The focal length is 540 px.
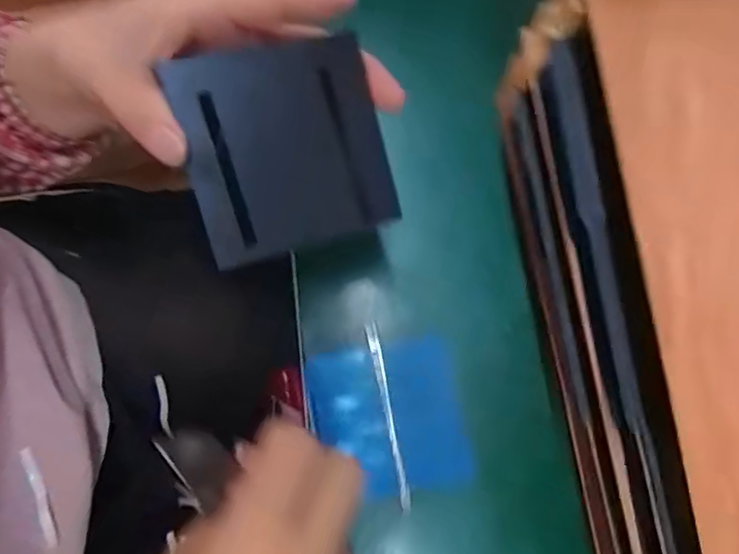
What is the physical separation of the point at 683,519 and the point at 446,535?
0.387 ft

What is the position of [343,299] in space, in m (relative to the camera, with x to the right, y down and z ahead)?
(-0.014, 0.012, 0.296)

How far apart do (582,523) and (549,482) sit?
0.082ft

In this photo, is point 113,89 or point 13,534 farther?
point 13,534

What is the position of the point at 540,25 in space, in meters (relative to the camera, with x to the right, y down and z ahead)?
(0.074, -0.109, 0.234)

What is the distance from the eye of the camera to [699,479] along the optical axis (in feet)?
0.588

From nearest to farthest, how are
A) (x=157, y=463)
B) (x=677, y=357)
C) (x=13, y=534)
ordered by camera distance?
(x=677, y=357) < (x=13, y=534) < (x=157, y=463)

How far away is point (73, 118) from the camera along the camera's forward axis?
27.4cm

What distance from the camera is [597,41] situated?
0.652 ft

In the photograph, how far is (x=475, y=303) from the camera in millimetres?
291

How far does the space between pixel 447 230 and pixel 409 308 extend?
0.164 feet

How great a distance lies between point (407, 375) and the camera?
0.279 metres

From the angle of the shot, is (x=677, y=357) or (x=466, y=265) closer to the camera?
(x=677, y=357)

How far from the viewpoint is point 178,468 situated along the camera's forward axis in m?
0.189

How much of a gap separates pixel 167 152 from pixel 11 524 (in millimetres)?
229

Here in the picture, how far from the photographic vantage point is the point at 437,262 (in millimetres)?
301

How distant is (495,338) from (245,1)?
0.195 meters

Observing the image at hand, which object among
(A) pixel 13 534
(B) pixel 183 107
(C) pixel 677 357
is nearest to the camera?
(C) pixel 677 357

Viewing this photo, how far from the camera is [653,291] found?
182mm

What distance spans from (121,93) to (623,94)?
182 mm

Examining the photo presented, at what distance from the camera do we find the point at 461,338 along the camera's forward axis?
0.285 metres

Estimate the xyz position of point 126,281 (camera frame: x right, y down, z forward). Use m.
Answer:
(-0.169, 0.003, 0.375)

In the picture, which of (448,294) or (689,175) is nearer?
(689,175)
